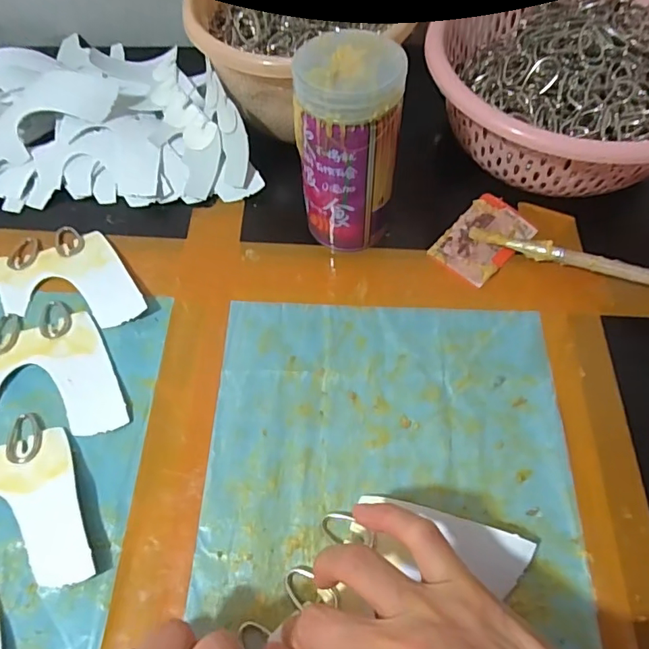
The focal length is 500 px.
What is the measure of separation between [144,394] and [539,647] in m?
0.259

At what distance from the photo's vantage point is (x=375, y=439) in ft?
1.043

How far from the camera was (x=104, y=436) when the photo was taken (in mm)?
320

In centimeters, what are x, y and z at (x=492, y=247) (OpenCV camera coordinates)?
(12.7, -5.8, 37.7)

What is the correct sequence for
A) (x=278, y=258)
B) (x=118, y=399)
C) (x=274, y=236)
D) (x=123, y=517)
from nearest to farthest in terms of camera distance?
(x=123, y=517)
(x=118, y=399)
(x=278, y=258)
(x=274, y=236)

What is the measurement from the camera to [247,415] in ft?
1.071

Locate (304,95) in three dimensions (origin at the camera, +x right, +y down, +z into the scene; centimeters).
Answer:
(-1.1, -13.0, 28.3)

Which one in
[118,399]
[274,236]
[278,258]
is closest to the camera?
[118,399]

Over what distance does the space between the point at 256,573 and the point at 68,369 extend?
0.608 feet

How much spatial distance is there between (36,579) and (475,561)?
0.805ft

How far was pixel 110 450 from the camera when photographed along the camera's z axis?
315mm

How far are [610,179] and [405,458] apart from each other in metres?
0.249

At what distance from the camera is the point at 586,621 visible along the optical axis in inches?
10.47

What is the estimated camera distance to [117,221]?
40.9cm

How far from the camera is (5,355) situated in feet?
1.140

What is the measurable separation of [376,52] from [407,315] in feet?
0.556

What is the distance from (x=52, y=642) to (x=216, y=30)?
0.436m

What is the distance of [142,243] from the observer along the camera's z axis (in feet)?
1.301

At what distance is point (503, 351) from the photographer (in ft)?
1.122

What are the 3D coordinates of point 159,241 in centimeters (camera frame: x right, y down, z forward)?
(-13.2, -6.6, 39.7)

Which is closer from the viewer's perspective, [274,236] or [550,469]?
[550,469]

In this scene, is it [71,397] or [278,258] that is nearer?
[71,397]

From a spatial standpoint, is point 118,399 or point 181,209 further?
point 181,209
